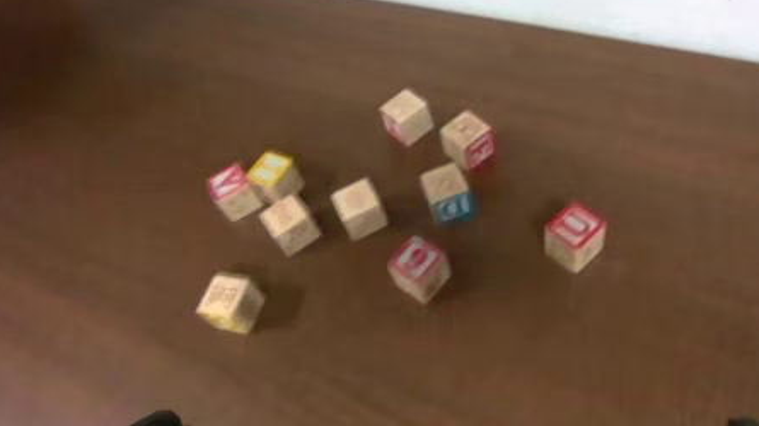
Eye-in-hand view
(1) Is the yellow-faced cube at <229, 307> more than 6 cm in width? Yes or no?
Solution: no
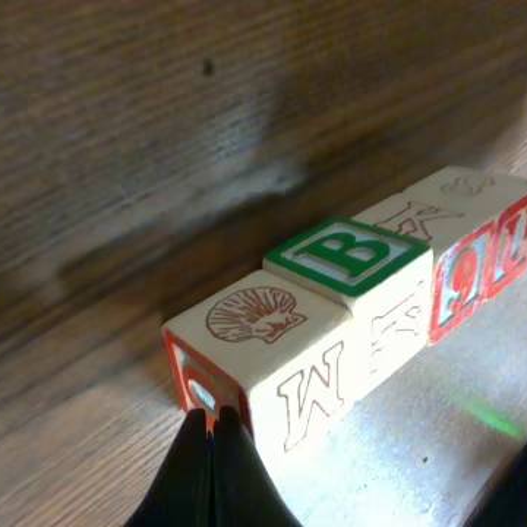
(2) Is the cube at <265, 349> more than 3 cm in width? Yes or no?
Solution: yes
